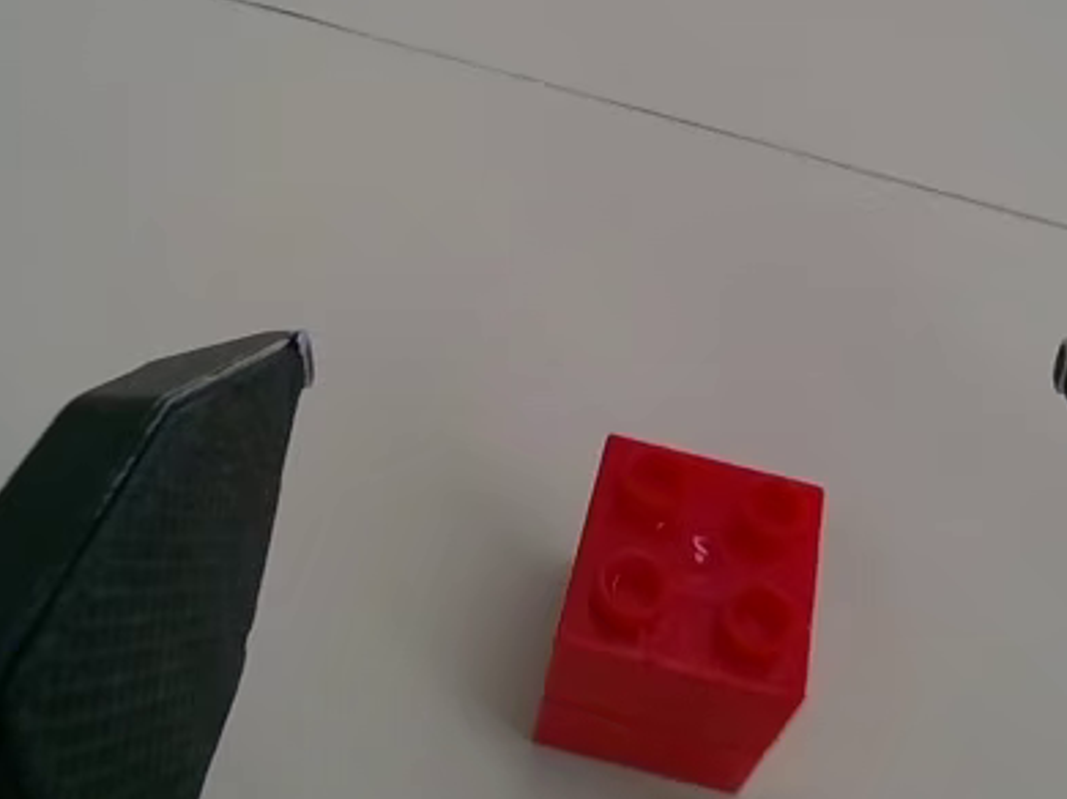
Compute the real length of the red cube @ (x=685, y=608). Use centimeters. Answer in a sentence.
The object referred to as the red cube @ (x=685, y=608) is roughly 4.3 cm long.
I'm curious how wide the red cube @ (x=685, y=608) is. Use centimeters. Answer in a sentence.
For the red cube @ (x=685, y=608), the width is 3.0 cm.
How far off is the red cube @ (x=685, y=608) from whoever took this picture? Use centimeters. Answer in a sentence.
The distance between the lens and the red cube @ (x=685, y=608) is 13.1 cm.
